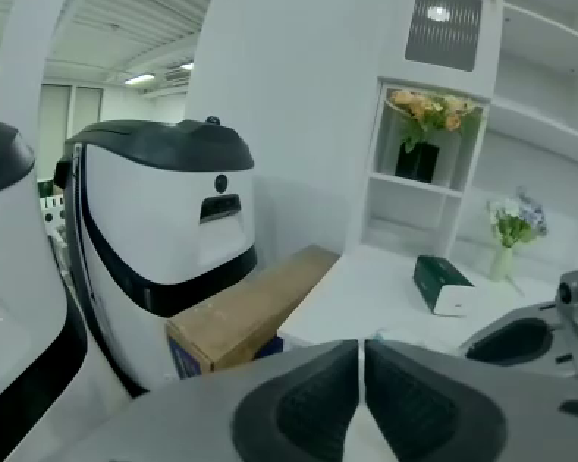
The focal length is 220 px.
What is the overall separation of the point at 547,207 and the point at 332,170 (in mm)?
880

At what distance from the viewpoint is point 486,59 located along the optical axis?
31.6 centimetres

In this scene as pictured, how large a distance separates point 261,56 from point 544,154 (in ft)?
4.22

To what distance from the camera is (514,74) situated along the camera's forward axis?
40.6 cm

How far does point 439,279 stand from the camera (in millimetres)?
382

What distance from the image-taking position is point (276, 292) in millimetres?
593

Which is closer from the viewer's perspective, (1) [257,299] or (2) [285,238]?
(1) [257,299]

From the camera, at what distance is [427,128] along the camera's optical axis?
45.8cm

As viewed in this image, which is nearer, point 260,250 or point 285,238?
point 285,238

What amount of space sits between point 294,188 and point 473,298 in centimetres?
80.1

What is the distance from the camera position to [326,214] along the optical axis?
925mm

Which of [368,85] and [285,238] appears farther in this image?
[285,238]

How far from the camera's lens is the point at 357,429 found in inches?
13.24

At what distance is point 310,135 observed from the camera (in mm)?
886

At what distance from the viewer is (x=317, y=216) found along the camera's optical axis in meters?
0.95

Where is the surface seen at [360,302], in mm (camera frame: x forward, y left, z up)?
(430, -142, -152)

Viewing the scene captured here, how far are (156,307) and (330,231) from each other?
673 mm

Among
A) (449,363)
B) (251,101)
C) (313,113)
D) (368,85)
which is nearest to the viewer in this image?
(449,363)

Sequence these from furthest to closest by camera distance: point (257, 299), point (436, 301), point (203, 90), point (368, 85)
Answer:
point (203, 90)
point (368, 85)
point (257, 299)
point (436, 301)

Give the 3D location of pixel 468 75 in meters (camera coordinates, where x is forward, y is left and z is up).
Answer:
(0.352, -0.411, 0.396)

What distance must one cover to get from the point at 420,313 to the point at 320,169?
680 mm

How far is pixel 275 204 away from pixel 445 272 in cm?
79.5

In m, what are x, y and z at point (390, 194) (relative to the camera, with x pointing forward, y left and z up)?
(0.755, -0.374, 0.140)
